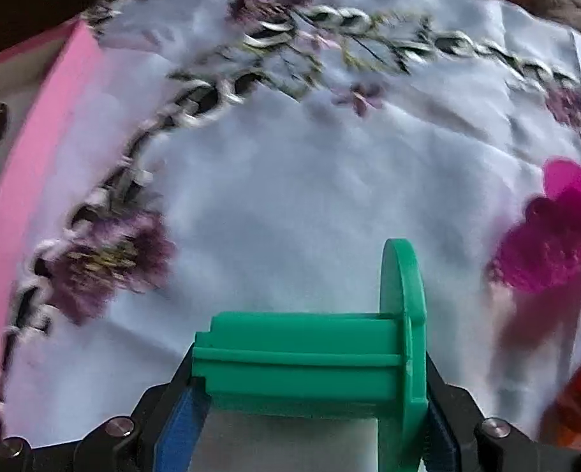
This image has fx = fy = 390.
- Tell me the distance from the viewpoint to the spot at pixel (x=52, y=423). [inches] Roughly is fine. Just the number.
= 5
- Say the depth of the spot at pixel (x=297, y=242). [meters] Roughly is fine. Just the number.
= 0.16
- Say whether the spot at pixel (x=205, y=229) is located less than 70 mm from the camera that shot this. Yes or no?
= no
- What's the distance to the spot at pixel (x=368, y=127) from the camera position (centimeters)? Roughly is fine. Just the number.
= 19
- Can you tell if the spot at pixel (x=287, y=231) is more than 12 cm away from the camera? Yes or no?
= yes
